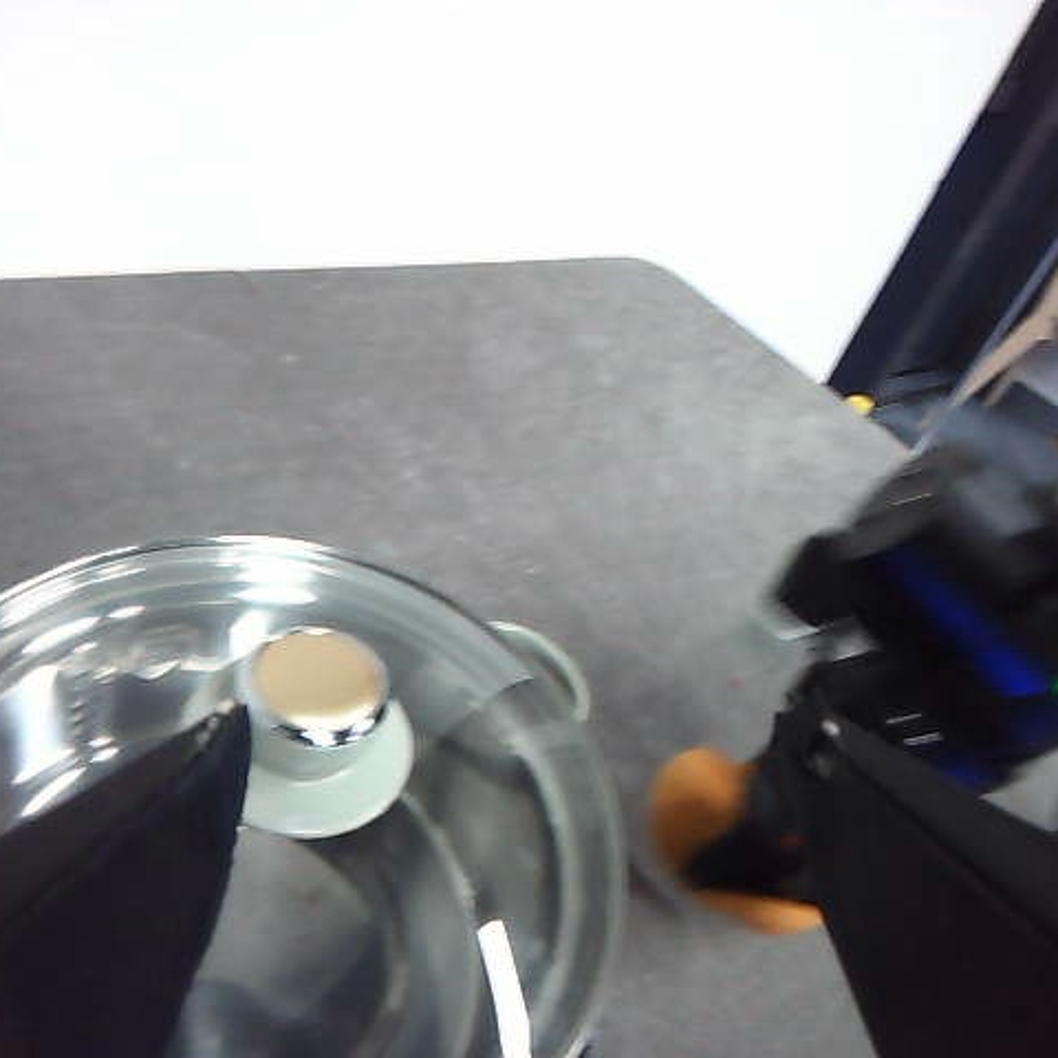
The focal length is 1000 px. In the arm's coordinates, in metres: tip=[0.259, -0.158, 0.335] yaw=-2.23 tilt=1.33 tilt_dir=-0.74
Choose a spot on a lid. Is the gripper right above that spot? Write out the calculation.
Lid: pixel (422, 904)
Going straight down, the gripper lands: below the image
Error right in the image ≈ 0.045 m
Error up in the image ≈ 0.166 m
Image right, in the arm's axes = (cos(yaw), sin(yaw)) = (cos(-2.23), sin(-2.23)) = (-0.612, -0.790)
Image up, in the arm's axes = (-sin(yaw), cos(yaw)) = (0.790, -0.612)
Move = error right · image right + error up · image up = 0.045 · (-0.612, -0.790) + 0.166 · (0.790, -0.612) = (0.104, -0.137) m
Goal = tip + move = (0.259, -0.158) + (0.104, -0.137) = (0.363, -0.295) m
Length of the move = √(0.104² + (-0.137)²) = 0.172 m
Lined up (within 0.02 m)? 0.172 ≥ 0.02, so no
